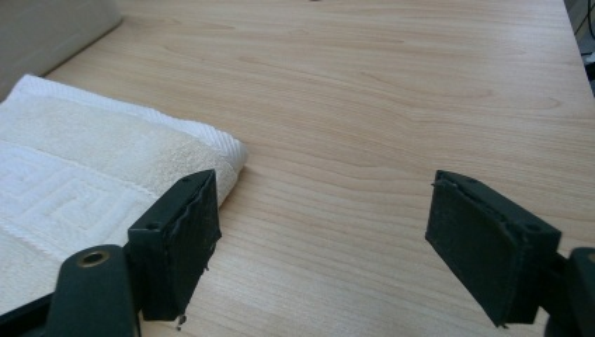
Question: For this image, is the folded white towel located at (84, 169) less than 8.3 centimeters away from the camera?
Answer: No.

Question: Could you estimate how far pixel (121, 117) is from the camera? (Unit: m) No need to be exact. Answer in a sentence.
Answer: Along the camera's viewing axis, pixel (121, 117) is 0.18 meters out.

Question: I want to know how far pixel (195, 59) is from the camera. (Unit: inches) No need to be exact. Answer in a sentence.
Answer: Pixel (195, 59) is at a depth of 11 inches.

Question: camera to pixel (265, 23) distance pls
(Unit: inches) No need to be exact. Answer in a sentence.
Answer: Pixel (265, 23) has a depth from the camera of 13 inches.

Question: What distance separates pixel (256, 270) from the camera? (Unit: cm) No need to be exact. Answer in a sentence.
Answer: The distance from the camera to pixel (256, 270) is 15 centimeters.

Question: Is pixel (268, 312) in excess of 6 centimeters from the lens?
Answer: Yes.

